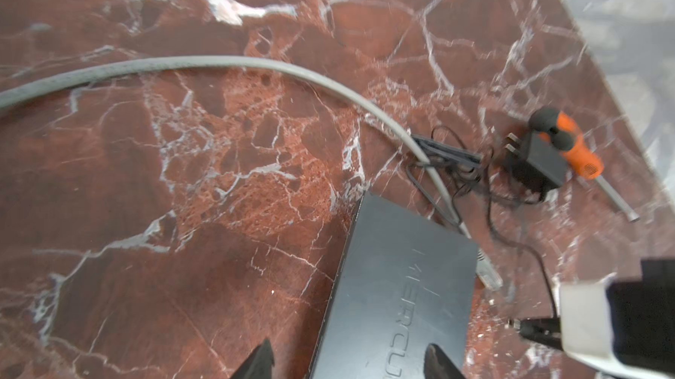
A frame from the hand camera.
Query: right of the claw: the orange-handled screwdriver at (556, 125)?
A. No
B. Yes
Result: B
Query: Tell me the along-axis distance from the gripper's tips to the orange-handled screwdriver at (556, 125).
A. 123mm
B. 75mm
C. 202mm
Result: C
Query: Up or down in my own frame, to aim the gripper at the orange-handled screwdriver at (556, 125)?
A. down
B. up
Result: B
